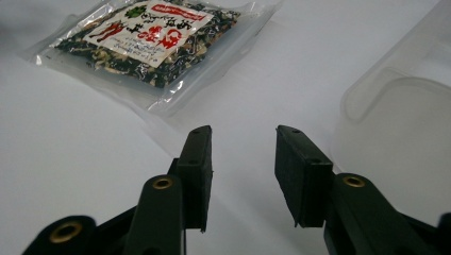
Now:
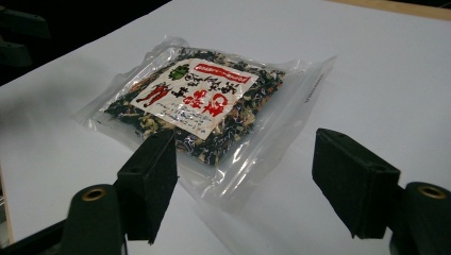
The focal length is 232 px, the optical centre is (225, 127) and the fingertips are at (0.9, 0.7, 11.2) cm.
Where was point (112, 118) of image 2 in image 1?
[62, 52]
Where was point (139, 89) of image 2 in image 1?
[93, 27]
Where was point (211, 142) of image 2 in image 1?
[162, 70]
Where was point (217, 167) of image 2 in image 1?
[166, 89]
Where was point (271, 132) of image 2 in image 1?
[221, 60]
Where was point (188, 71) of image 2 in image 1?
[145, 11]
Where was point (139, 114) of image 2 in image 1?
[92, 48]
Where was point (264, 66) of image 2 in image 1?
[220, 8]
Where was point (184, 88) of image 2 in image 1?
[140, 25]
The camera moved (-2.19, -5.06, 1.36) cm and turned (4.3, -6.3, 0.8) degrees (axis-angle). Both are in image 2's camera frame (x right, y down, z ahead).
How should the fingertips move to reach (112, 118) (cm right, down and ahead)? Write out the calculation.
Match in image 1: (62, 52)
Lens distortion: small
Without the rotation = (62, 52) rotated by (-4.3, 6.3, -0.8) degrees = (99, 77)
Shift in y = 77 - 118 = -41 px
Pixels from centre = 77 - 127 = -50 px
Depth = (focal length × move down - pixels from centre × move ahead) / shift = (232 × (-5.06) - (-50) × 1.36) / (-41) = (-1173.92 - (-68)) / (-41) = -1105.92 / (-41) = 27.0 cm
Right of the camera = (x - centre x) × depth / focal length = (112 - 225) × 27.0 / 232 = -13.2 cm
Down from the camera = (y - centre y) × depth / focal length = (118 - 127) × 27.0 / 232 = -1.0 cm
From the fingertips = (right, down, depth) - fingertips = (-13.2, -1.0, 27.0) - (0.9, 0.7, 11.2) = (-14.1, -1.7, 15.8) cm
If I closed now, would that point be between the fingertips? no
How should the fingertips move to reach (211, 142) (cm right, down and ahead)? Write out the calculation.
Match in image 1: (162, 70)
Lens distortion: small
Without the rotation = (162, 70) rotated by (-4.3, 6.3, -0.8) degrees = (189, 90)
Shift in y = 90 - 142 = -52 px
Pixels from centre = 90 - 127 = -37 px
Depth = (focal length × move down - pixels from centre × move ahead) / shift = (232 × (-5.06) - (-37) × 1.36) / (-52) = (-1173.92 - (-50.32)) / (-52) = -1123.6 / (-52) = 21.6 cm
Right of the camera = (x - centre x) × depth / focal length = (211 - 225) × 21.6 / 232 = -1.3 cm
Down from the camera = (y - centre y) × depth / focal length = (142 - 127) × 21.6 / 232 = 1.4 cm
From the fingertips = (right, down, depth) - fingertips = (-1.3, 1.4, 21.6) - (0.9, 0.7, 11.2) = (-2.2, 0.7, 10.4) cm
If I closed now, would that point be between the fingertips? no
